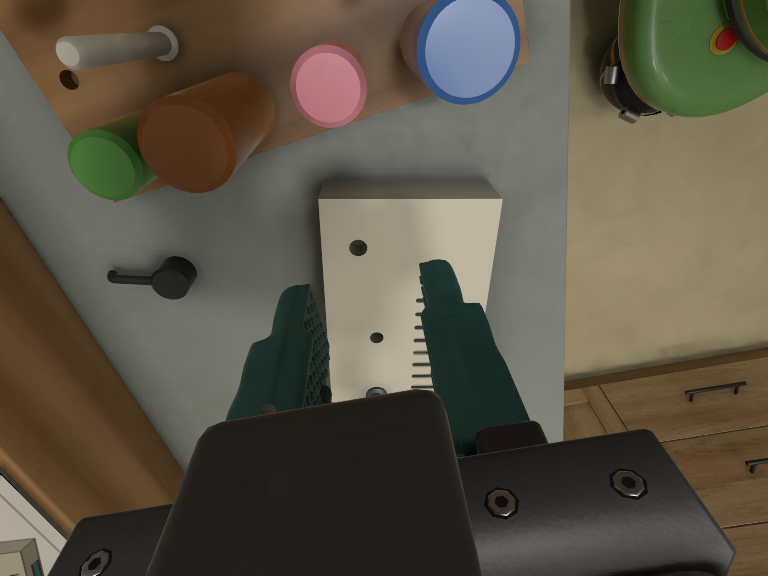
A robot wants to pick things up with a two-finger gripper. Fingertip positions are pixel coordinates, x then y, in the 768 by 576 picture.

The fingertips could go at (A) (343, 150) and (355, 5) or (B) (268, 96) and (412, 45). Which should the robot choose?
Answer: A

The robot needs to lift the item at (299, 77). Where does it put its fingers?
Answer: [[272, 17], [398, 119]]

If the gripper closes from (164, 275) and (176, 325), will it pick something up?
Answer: No

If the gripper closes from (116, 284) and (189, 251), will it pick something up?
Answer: Yes

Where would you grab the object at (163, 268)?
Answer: [[155, 231], [174, 310]]

